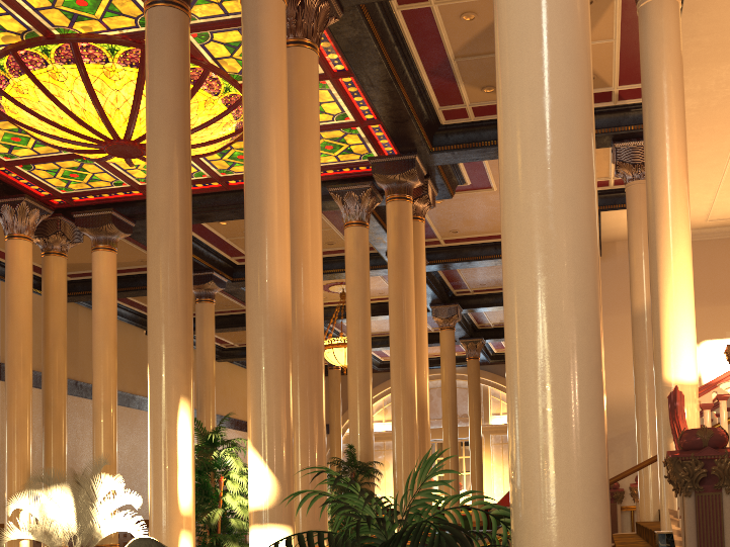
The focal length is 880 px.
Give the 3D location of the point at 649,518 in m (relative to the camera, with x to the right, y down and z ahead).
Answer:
(3.61, 3.04, 10.51)

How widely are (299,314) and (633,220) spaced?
5.64 meters

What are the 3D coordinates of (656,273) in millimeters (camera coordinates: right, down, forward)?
(2369, -20, 7144)

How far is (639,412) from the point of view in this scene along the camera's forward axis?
10.9 metres

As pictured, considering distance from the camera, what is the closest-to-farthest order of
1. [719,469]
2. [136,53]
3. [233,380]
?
[719,469] → [136,53] → [233,380]

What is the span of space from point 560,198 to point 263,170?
4.51m

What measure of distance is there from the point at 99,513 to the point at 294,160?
736cm

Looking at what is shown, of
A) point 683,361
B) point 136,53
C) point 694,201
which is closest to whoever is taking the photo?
point 683,361

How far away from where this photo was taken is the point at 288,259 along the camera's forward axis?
724 cm

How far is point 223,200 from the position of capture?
46.7 ft

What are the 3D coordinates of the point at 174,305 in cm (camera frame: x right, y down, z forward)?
(-149, 28, 726)

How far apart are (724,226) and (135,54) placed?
11.1 m

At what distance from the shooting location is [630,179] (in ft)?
38.5

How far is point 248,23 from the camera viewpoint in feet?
25.1

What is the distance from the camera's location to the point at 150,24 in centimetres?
790

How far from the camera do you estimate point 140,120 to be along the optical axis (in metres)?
10.7

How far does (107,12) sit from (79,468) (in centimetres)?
1213

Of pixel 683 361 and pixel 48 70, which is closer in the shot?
pixel 683 361

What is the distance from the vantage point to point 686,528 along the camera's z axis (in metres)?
4.91

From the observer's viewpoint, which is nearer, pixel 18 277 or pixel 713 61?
pixel 713 61

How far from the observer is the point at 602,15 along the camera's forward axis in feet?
31.5

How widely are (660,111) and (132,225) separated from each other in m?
9.36
